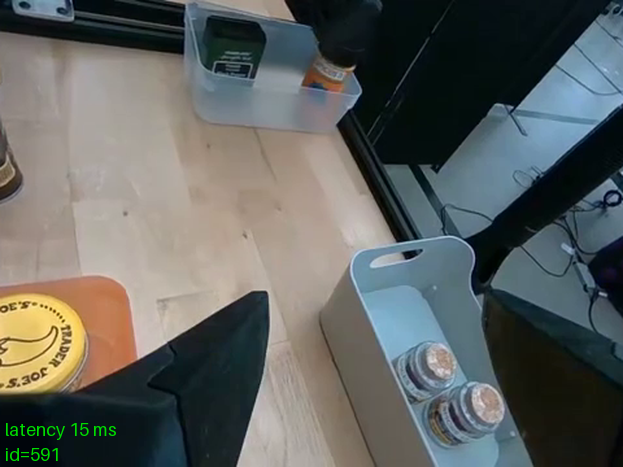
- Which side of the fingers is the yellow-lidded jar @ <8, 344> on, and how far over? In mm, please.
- About 147mm left.
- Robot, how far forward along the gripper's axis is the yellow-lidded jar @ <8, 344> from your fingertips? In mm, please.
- 50mm forward.
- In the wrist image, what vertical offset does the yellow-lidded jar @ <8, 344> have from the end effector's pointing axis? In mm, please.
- Moving 47mm down aligns it.
